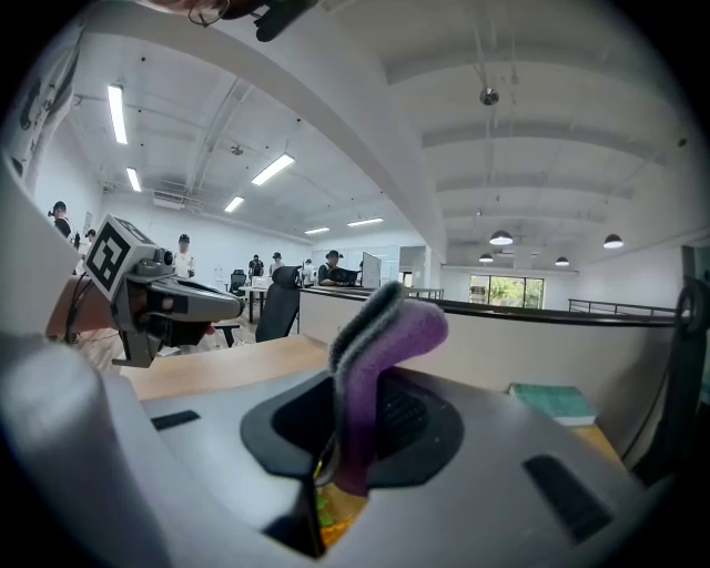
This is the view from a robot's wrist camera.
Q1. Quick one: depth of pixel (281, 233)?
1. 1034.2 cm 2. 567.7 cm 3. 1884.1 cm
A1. 2

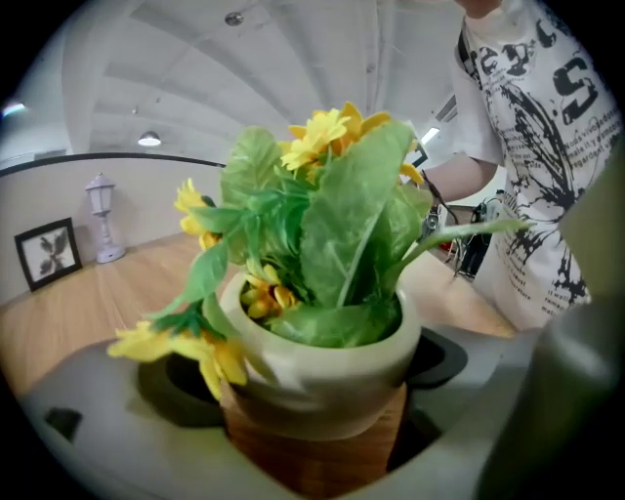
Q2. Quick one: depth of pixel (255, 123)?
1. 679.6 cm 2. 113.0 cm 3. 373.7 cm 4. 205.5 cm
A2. 3

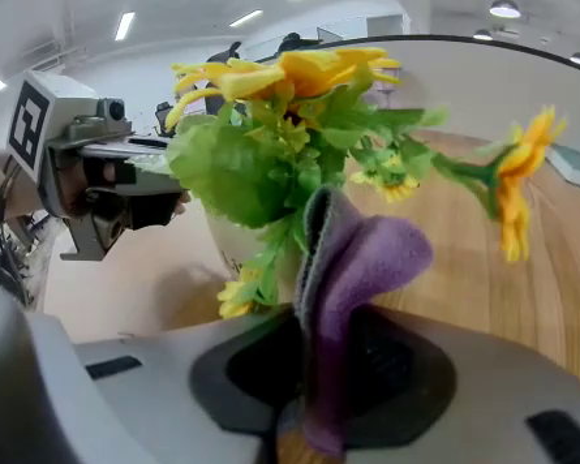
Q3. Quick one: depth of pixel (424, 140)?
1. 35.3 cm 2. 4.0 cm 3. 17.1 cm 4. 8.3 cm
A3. 1

